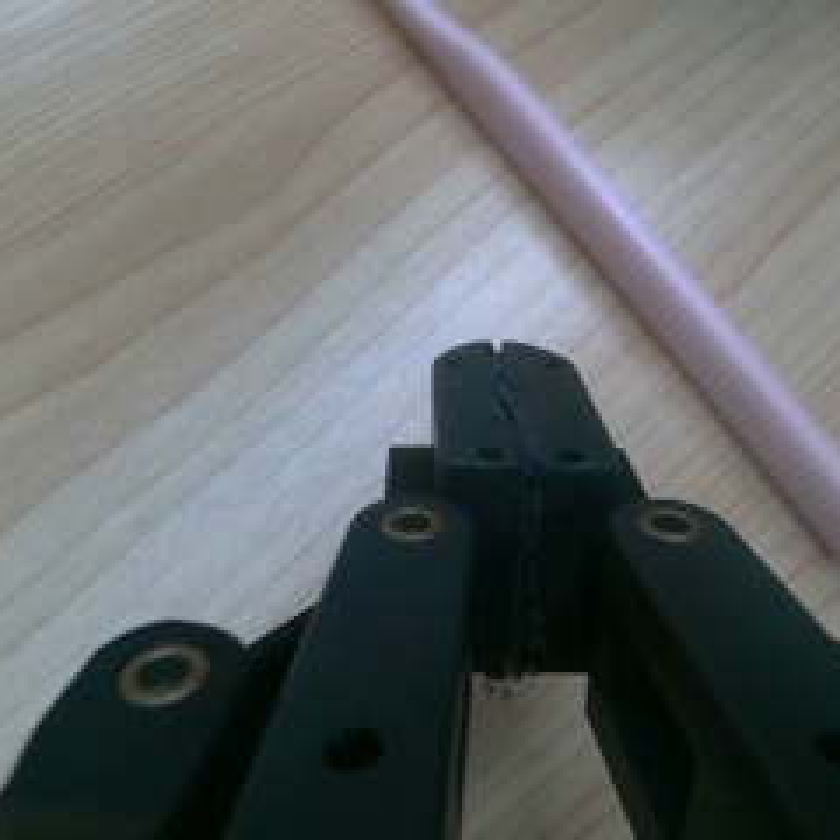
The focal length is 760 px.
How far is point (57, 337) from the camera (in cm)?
12.8
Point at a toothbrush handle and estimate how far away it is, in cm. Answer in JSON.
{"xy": [687, 316], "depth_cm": 13.9}
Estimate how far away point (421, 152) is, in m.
0.147
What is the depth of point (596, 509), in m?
0.083
